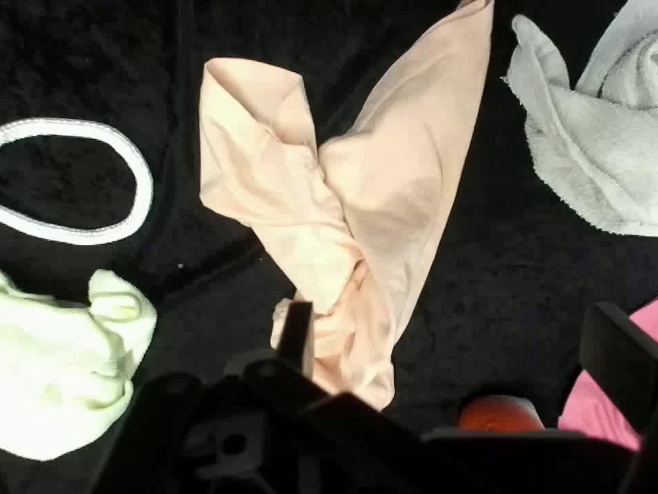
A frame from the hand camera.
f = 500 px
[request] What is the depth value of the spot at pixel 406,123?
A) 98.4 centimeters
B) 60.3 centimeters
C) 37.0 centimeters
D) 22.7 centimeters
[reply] C)
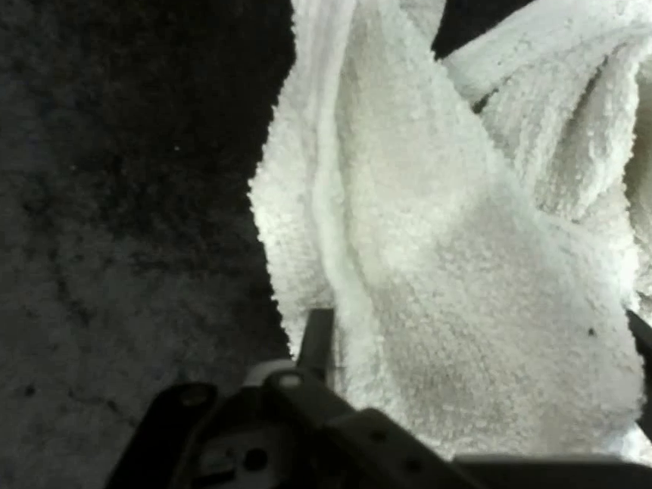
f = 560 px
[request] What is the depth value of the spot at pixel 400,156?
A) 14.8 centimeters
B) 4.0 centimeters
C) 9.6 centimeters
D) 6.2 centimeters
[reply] A)
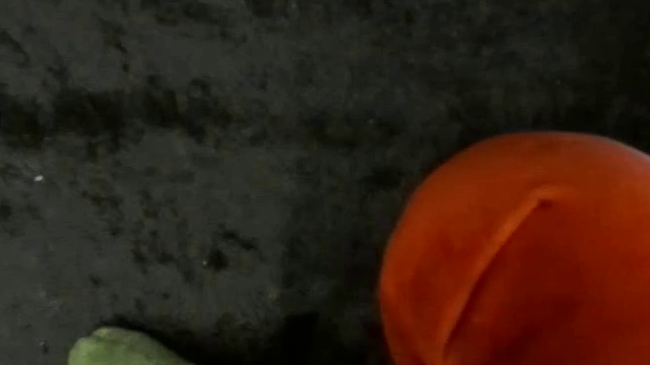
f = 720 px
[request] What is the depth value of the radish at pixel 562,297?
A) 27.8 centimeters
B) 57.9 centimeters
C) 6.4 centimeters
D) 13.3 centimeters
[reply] D)
